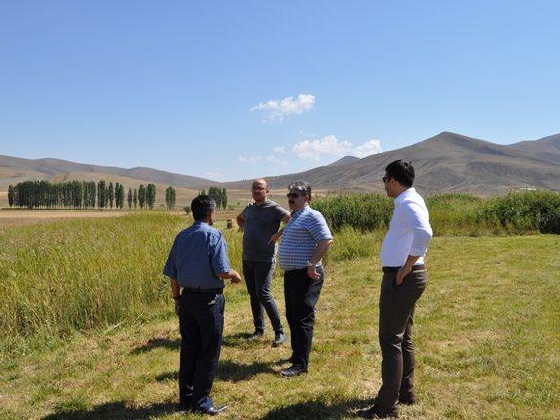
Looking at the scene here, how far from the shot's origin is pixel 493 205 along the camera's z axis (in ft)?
68.4

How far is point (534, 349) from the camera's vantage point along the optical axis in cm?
554

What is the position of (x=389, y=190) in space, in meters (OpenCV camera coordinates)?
(0.91, -0.16, 3.80)

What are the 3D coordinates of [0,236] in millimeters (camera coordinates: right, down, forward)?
(-7397, 707, 12006)

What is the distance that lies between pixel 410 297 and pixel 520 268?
9057 millimetres

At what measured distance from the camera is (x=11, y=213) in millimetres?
61386

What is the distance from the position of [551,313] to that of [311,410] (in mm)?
4945

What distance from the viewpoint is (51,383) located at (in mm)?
5061

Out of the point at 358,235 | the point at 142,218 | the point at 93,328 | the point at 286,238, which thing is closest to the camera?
the point at 286,238

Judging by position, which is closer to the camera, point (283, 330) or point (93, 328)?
point (283, 330)

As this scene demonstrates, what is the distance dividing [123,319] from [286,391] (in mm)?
4241

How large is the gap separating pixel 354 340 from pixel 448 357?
1241 mm

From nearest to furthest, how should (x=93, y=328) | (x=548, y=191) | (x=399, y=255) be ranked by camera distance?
1. (x=399, y=255)
2. (x=93, y=328)
3. (x=548, y=191)

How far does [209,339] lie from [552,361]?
383 centimetres

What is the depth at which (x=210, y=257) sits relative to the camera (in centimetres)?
403

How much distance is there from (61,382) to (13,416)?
2.42 feet

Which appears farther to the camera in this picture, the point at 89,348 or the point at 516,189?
the point at 516,189

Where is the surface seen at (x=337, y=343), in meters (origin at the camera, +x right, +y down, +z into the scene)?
(0.75, 1.75, 6.02)

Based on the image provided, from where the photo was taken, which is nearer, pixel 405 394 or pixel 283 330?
pixel 405 394

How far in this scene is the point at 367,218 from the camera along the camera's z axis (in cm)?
2010

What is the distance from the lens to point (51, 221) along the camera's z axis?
29389 millimetres

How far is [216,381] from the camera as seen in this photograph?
4.85 m

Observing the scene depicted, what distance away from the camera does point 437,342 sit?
19.6 ft
